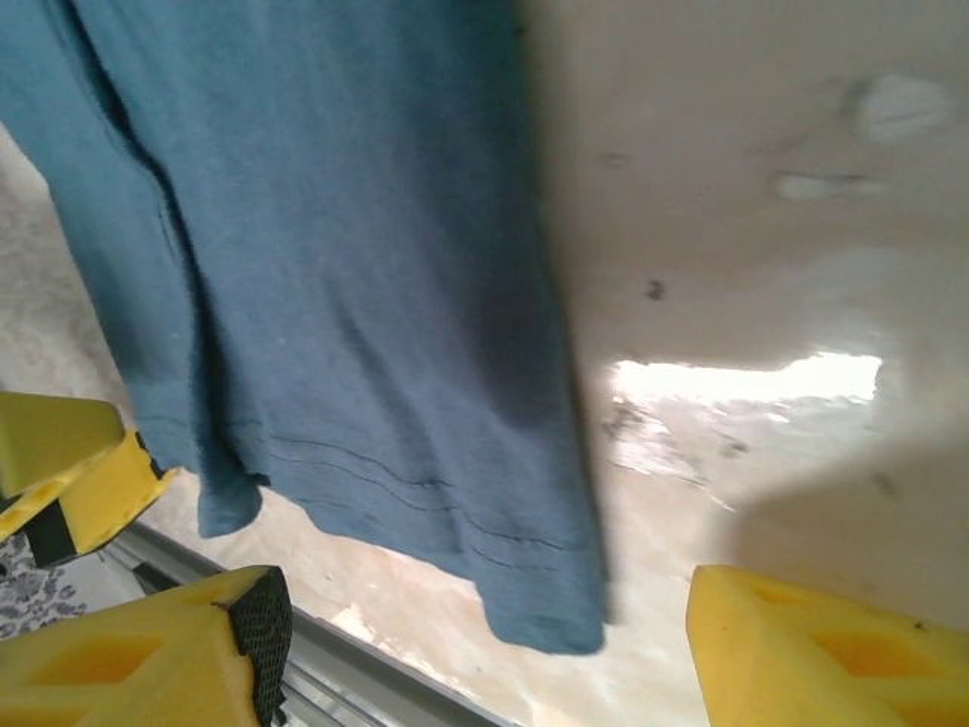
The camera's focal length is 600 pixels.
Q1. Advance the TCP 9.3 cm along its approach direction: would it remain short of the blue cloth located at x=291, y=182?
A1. No

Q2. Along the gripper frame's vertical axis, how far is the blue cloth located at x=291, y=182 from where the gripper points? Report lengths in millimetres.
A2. Up: 56 mm

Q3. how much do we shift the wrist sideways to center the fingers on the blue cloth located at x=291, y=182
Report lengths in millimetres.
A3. Left: 37 mm

